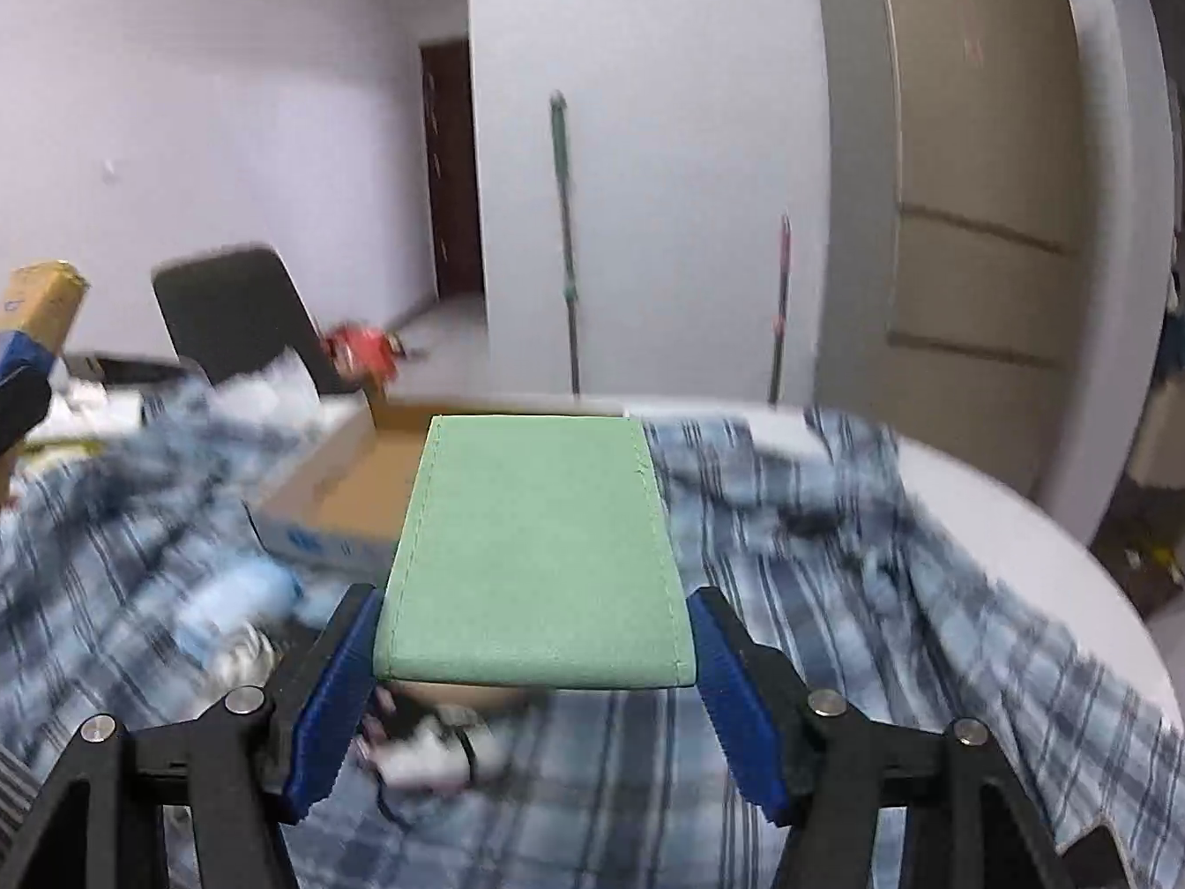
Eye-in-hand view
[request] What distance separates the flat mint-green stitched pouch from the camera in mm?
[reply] roughly 129 millimetres
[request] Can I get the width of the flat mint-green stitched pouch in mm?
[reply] roughly 67 millimetres
